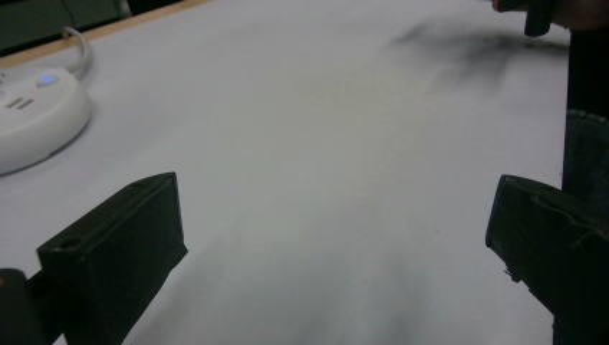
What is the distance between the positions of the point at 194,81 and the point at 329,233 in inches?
8.76

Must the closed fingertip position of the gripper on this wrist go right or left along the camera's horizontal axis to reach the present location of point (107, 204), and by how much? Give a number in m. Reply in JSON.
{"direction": "left", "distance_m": 0.056}

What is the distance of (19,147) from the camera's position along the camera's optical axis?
8.13 inches

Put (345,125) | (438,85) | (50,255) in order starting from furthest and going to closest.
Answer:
(438,85) → (345,125) → (50,255)

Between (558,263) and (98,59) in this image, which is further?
(98,59)

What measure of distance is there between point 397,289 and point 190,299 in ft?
0.337

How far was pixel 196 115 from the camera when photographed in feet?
0.880

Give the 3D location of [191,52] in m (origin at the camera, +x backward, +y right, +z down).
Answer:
(-0.362, -0.132, -0.140)

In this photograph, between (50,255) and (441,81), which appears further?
(441,81)

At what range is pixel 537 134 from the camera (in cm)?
24.8

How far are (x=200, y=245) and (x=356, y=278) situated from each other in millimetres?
88

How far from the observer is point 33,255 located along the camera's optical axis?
0.169 metres

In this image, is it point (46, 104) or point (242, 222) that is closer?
point (242, 222)

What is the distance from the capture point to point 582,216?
6.4cm

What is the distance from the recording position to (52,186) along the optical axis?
207 millimetres

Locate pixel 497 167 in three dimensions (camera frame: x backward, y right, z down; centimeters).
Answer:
(-22.1, 13.7, -0.4)

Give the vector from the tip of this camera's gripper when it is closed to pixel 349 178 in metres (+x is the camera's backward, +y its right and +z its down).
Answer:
(-0.100, 0.021, -0.003)

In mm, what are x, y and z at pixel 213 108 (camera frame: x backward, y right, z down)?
(-276, -81, -57)

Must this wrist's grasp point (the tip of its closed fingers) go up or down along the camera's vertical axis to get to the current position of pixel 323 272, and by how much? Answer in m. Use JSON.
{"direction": "down", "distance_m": 0.045}

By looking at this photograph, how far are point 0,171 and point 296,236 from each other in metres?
0.205

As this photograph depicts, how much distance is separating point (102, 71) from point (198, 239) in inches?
10.21

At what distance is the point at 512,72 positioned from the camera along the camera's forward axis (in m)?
0.324

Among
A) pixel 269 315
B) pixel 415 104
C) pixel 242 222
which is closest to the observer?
pixel 269 315

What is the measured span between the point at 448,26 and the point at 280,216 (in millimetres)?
383

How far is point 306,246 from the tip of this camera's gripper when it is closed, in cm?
7.0

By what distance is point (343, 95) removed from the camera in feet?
0.959

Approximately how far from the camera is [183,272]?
0.163 m
